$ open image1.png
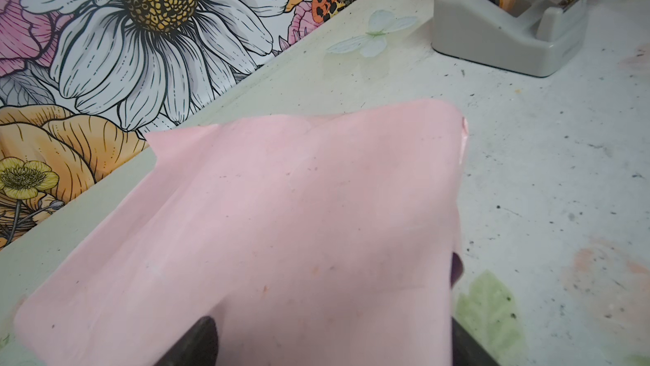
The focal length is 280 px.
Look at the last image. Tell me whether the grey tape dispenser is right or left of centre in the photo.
Right.
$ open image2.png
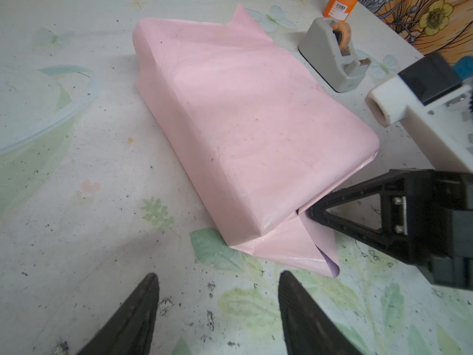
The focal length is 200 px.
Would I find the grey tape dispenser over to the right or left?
Right.
